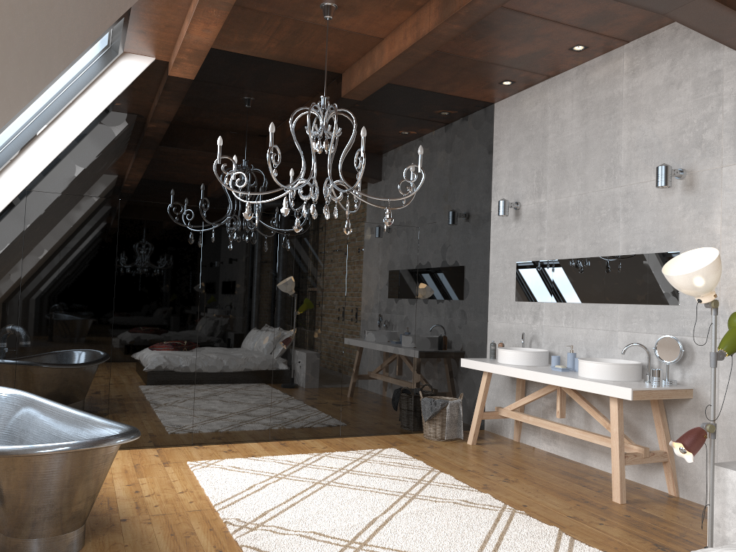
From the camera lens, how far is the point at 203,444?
210 inches

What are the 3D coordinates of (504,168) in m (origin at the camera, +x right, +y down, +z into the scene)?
(1.37, -1.08, 6.41)

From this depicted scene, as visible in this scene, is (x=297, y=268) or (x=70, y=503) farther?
(x=297, y=268)

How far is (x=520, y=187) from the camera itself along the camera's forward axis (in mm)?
6147

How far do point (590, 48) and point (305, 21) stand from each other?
2283 millimetres

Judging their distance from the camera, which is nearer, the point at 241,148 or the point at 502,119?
the point at 241,148

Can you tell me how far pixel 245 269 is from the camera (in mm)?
5512

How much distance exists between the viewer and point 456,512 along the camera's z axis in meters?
3.83

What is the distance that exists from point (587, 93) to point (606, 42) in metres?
0.48

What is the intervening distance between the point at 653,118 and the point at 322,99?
2457mm

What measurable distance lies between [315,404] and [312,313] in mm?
817

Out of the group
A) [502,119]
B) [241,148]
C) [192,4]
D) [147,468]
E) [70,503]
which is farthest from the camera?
[502,119]

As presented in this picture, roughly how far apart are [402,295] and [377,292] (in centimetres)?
26

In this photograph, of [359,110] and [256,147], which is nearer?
[256,147]

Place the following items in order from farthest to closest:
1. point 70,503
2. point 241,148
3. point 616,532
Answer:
1. point 241,148
2. point 616,532
3. point 70,503

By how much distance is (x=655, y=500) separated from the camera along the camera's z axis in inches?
168

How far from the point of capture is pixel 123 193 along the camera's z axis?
5119 millimetres

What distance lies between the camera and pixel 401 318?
612 cm

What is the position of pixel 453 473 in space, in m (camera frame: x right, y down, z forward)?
(0.64, 1.47, 4.76)

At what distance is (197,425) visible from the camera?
532 cm

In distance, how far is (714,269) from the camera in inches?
116

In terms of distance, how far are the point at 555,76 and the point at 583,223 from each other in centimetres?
143

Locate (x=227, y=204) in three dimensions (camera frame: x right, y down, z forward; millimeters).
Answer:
(-1204, -613, 5460)
